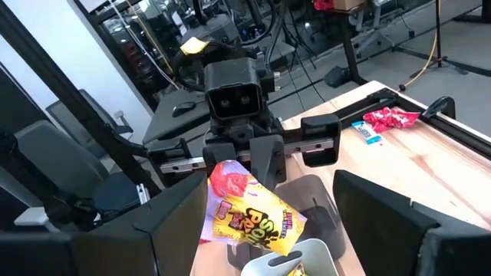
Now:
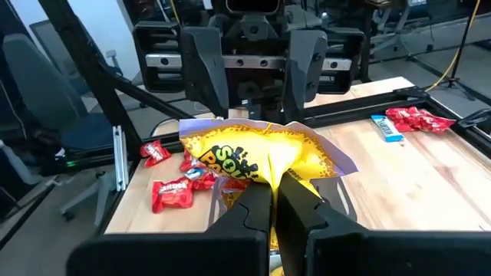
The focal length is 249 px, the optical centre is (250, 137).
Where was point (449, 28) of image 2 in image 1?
[425, 11]
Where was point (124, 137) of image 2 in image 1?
[147, 192]
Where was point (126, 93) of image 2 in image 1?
[144, 156]
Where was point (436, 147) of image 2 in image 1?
[409, 139]
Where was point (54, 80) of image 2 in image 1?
[76, 153]
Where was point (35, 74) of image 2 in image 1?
[59, 151]
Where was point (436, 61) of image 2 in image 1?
[421, 45]
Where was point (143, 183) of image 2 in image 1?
hidden
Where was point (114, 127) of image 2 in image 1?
[137, 186]
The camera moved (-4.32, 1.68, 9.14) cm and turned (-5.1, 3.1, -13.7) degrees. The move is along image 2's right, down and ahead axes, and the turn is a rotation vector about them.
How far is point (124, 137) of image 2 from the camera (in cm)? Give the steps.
Same point in image 1: (147, 192)
Lens distortion: small
Without the rotation = (147, 192) rotated by (5.1, -3.1, 13.7) degrees = (125, 143)
Parallax in y = 143 - 137 = 6 px, too small to triangulate
Estimated depth ~ 60.4 cm
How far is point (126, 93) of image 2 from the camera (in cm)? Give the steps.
Same point in image 1: (144, 156)
Lens distortion: small
Without the rotation = (144, 156) rotated by (5.1, -3.1, 13.7) degrees = (129, 106)
Parallax in y = 106 - 93 = 13 px
Pixels from centre = 106 - 137 = -31 px
Depth = (focal length * move down - pixels from centre * move ahead) / parallax = (249 * 1.68 - (-31) * 9.14) / 13 = (418.32 - (-283.34)) / 13 = 701.66 / 13 = 54.0 cm
